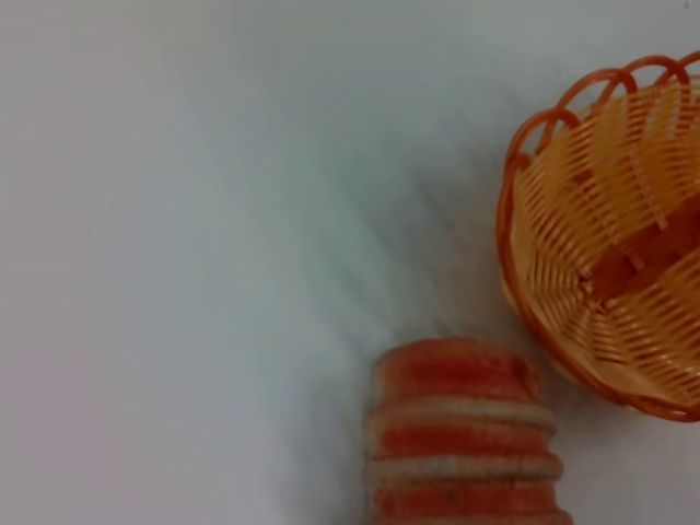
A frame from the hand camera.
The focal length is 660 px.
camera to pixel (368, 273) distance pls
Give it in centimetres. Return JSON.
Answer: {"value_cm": 24}
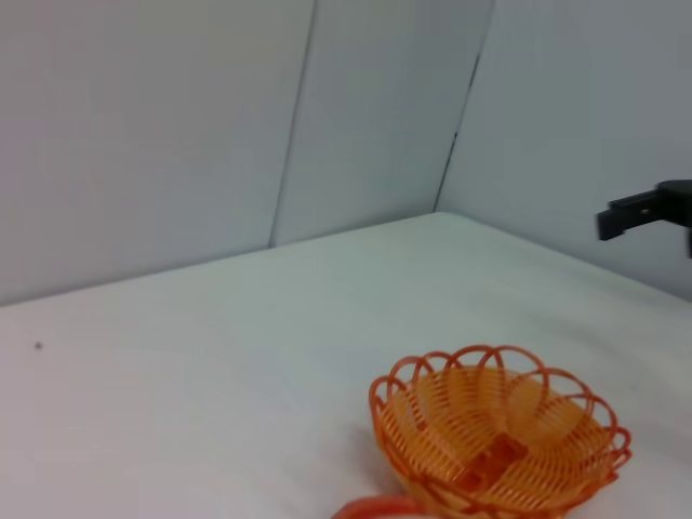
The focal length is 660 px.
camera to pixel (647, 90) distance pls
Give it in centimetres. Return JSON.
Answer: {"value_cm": 78}
